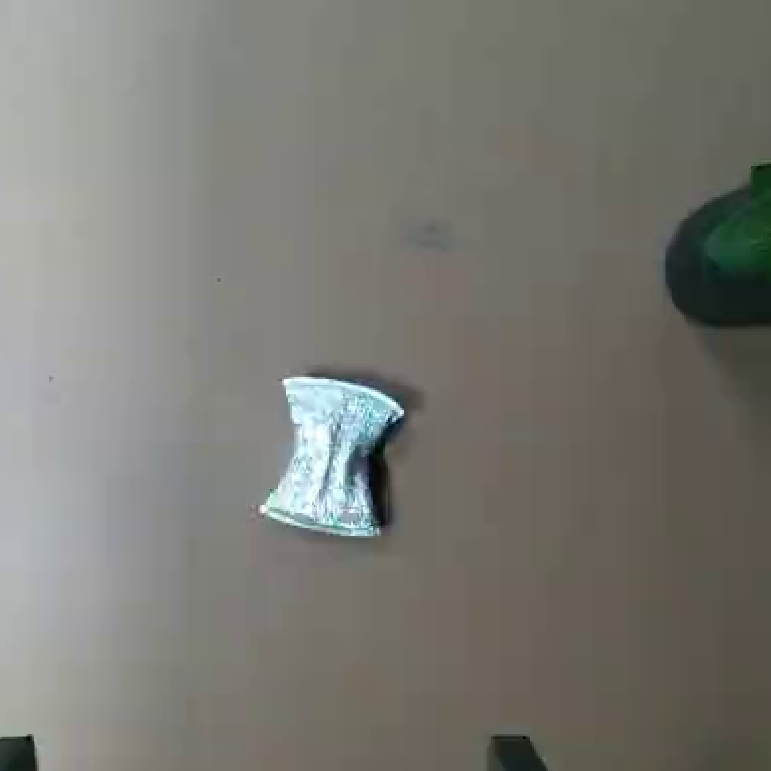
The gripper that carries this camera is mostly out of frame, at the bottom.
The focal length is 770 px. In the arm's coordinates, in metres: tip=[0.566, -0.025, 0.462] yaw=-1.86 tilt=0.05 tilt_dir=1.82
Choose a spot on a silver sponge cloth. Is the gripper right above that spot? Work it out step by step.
Silver sponge cloth: at (330, 454)
Going straight down, the gripper lands at: (325, 467)
Offset right in the image ≈ 0.004 m
Offset up in the image ≈ 0.011 m
Image right, in the arm's axes = (cos(yaw), sin(yaw)) = (cos(-1.86), sin(-1.86)) = (-0.285, -0.958)
Image up, in the arm's axes = (-sin(yaw), cos(yaw)) = (0.958, -0.285)
Move = offset right × image right + offset up × image up = 0.004 × (-0.285, -0.958) + 0.011 × (0.958, -0.285) = (0.009, -0.007) m
Target = tip + move = (0.566, -0.025) + (0.009, -0.007) = (0.575, -0.032) m
Distance to move = √(0.009² + (-0.007)²) = 0.011 m
Lined up (within 0.02 m)? 0.011 < 0.02, so yes
